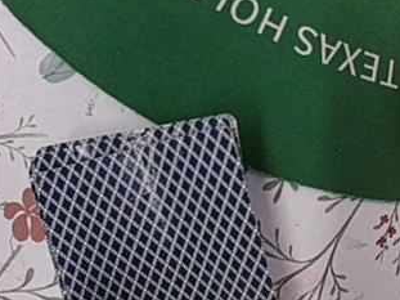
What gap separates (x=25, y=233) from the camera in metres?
0.141

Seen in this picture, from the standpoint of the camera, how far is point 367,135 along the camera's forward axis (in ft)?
0.491

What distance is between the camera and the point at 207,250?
122 mm

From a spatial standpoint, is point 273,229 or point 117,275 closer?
point 117,275

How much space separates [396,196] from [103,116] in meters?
0.109

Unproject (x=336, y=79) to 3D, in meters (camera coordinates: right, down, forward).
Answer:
(0.048, -0.025, 0.148)

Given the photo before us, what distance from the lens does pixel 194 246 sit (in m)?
0.123

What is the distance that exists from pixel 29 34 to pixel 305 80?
9.7 cm

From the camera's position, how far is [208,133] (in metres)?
0.119

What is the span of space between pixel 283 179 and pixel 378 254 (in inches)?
1.97

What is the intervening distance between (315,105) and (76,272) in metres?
0.095

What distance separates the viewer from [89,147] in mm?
121

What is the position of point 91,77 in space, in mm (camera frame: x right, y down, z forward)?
(-36, -23, 140)

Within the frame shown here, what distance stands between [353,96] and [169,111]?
0.065m

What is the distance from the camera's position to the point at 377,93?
150 mm

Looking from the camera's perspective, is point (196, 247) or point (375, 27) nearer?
point (196, 247)

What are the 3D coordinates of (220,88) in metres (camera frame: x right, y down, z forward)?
(0.007, -0.020, 0.144)

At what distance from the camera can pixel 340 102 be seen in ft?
0.486

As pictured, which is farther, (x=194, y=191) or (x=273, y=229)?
(x=273, y=229)

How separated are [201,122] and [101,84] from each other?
41 millimetres

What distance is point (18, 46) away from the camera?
0.138m
